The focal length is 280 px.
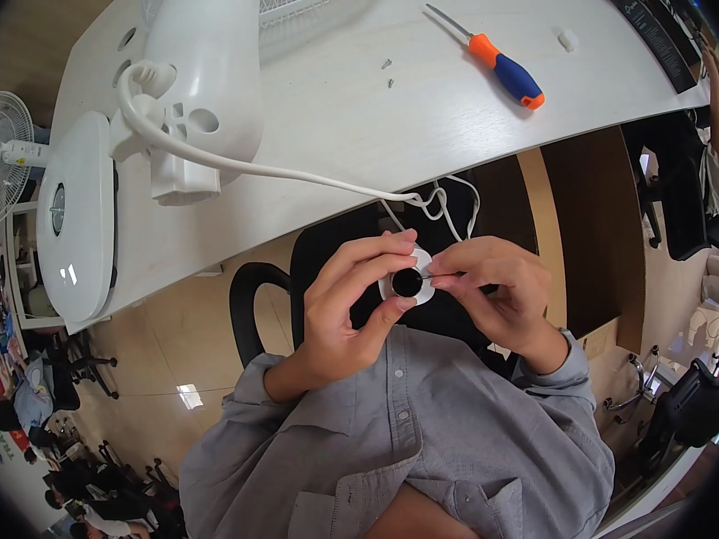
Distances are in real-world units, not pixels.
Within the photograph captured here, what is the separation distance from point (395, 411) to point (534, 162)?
0.51 meters

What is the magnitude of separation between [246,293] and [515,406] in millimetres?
479

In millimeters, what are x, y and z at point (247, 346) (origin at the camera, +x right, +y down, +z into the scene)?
(-218, 154, 498)

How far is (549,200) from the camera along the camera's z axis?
460 millimetres

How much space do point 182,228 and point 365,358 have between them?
259 millimetres

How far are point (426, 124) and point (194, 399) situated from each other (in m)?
1.64

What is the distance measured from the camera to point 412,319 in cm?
50.6

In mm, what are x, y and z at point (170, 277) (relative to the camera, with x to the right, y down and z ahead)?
(-243, 14, 296)

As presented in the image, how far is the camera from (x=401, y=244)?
0.673 ft

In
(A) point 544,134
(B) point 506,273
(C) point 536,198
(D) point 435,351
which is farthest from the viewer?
(C) point 536,198

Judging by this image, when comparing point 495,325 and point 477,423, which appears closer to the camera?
point 495,325

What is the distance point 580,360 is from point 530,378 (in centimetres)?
8.0

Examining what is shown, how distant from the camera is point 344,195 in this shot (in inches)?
10.58

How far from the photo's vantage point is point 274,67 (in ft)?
0.83

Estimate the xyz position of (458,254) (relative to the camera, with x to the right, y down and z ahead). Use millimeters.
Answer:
(72, -10, 192)

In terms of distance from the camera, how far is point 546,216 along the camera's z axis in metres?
0.46

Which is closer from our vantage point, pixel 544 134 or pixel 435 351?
pixel 544 134

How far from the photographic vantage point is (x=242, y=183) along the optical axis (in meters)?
0.27

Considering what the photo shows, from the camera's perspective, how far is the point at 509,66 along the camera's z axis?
0.667 ft

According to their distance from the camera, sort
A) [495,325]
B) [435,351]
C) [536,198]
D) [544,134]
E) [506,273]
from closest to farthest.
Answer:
[506,273], [495,325], [544,134], [435,351], [536,198]

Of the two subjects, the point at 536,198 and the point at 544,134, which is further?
the point at 536,198

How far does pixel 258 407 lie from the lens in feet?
0.97

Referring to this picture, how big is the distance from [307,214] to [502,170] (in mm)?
818
